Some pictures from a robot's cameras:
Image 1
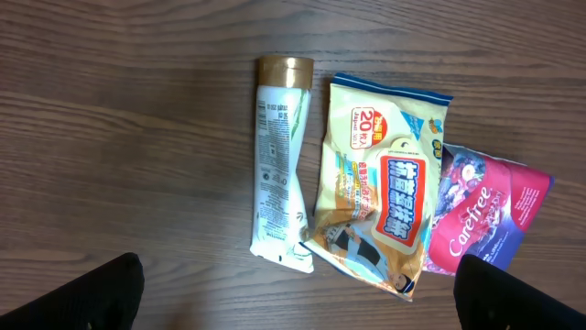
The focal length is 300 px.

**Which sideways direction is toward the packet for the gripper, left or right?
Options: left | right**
right

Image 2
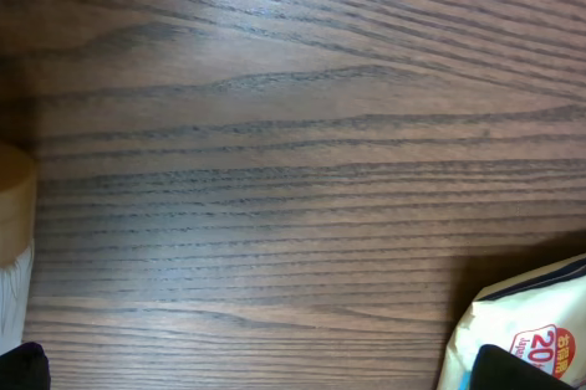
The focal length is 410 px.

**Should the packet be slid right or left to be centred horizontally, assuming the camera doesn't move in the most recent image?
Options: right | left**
left

